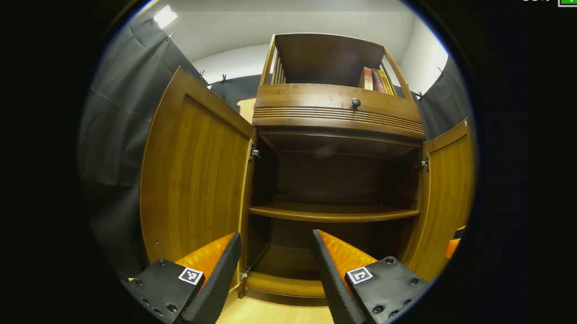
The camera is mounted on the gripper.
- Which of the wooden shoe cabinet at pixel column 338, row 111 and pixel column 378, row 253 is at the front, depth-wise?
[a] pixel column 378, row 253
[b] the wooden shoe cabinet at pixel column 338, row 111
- [b]
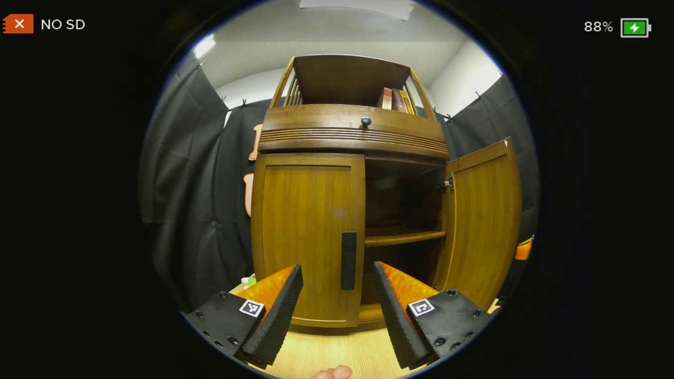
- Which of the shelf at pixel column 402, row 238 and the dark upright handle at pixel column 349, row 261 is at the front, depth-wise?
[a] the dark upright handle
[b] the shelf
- [a]
